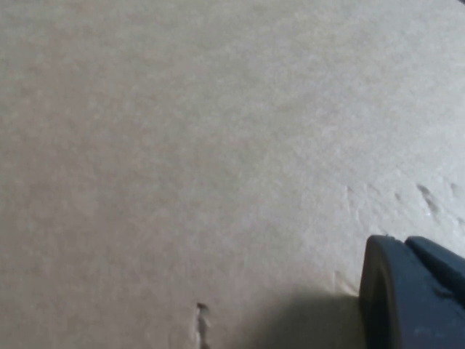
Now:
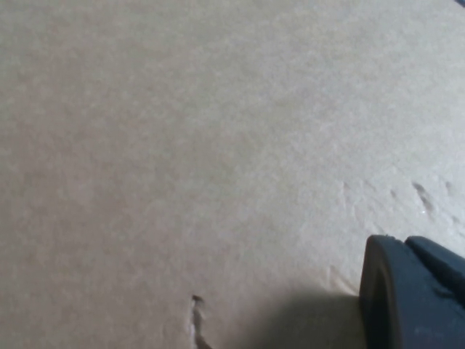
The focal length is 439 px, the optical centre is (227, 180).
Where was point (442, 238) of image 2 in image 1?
[448, 240]
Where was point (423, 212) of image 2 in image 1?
[428, 214]
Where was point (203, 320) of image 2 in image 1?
[208, 327]
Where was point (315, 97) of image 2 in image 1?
[317, 101]
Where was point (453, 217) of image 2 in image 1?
[458, 218]
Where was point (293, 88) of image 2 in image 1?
[294, 93]
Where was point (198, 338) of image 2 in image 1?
[203, 346]
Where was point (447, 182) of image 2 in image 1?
[452, 184]
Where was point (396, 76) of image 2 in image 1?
[398, 78]
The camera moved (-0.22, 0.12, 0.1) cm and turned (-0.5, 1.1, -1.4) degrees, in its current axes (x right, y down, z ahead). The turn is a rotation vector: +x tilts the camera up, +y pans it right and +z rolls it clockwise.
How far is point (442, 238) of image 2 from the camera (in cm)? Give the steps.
In image 1: (448, 240)
Lens distortion: small
Corrected for the turn = (448, 240) rotated by (0.5, -1.1, 1.4) degrees = (436, 241)
Parallax in x = 436 - 442 = -6 px, too small to triangulate
Depth by eye ≈ 18.5 cm
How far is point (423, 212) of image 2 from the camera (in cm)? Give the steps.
In image 1: (428, 214)
Lens distortion: small
Corrected for the turn = (428, 214) rotated by (0.5, -1.1, 1.4) degrees = (417, 215)
Parallax in x = 417 - 423 = -6 px, too small to triangulate
Depth by eye ≈ 19.1 cm
